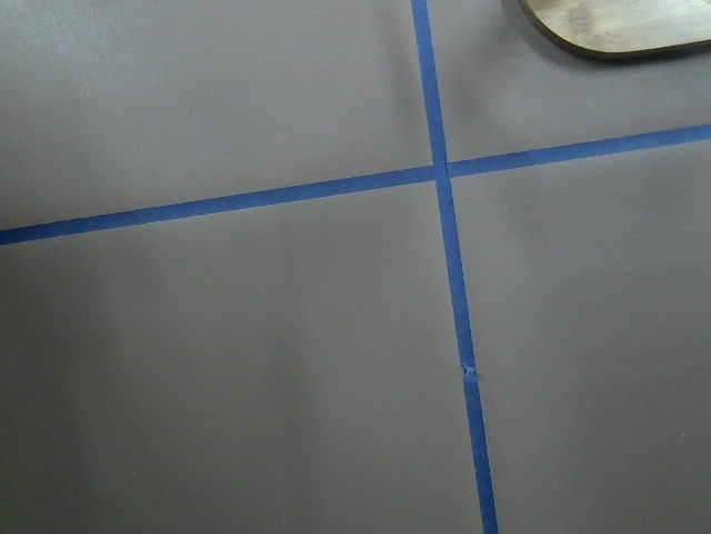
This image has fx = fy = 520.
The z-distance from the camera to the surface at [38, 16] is three hundred fifty-one millimetres.
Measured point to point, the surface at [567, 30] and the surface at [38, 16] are three hundred fifty-four millimetres apart.
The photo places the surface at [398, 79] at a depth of three hundred forty-one millimetres.
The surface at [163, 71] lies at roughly three hundred forty-eight millimetres from the camera.
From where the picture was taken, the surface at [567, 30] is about three hundred thirty-two millimetres away.
